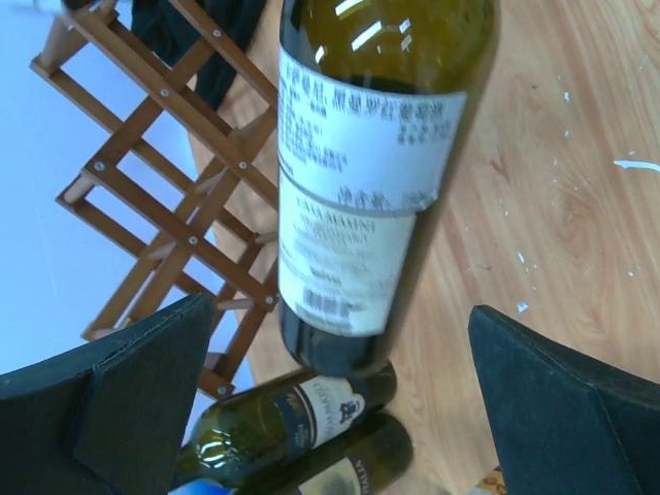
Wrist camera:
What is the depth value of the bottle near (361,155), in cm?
Close to 14.5 cm.
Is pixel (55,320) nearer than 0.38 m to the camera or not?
no
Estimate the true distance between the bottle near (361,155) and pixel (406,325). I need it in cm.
They're about 34.0 cm apart.
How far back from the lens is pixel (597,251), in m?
Close to 0.314 m.
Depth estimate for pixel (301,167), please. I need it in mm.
160 mm, roughly.
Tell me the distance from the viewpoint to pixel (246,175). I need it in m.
I'd estimate 0.489 m.
